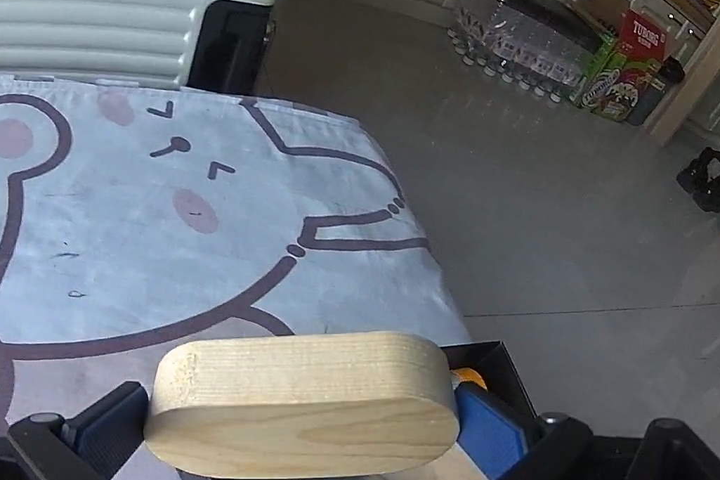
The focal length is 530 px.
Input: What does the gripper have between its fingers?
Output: It is holding a pale wooden block with rounded ends.
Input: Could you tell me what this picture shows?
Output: A gripper holds a pale wooden piece with rounded ends above a surface covered by a cartoon-print cloth, with a grey tiled floor, packs of bottles and some boxes in the background.
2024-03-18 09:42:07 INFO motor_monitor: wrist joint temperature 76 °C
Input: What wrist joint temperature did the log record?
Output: The log recorded a wrist joint temperature of 76 °C.
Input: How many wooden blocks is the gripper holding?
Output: Just one.
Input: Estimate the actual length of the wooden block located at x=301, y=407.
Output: The real-world length of the wooden block located at x=301, y=407 comes to approximately 8 cm.
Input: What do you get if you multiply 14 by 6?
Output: Multiplying 14 by 6 gives 84.
